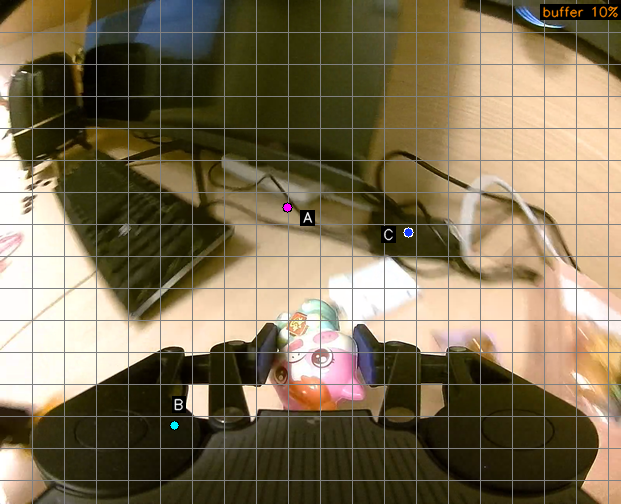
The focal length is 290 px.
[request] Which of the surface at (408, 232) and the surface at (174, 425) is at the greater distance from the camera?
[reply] The surface at (408, 232)
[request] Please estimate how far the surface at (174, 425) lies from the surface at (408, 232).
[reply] Around 30.1 cm
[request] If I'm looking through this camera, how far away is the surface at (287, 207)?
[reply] Around 38.0 cm
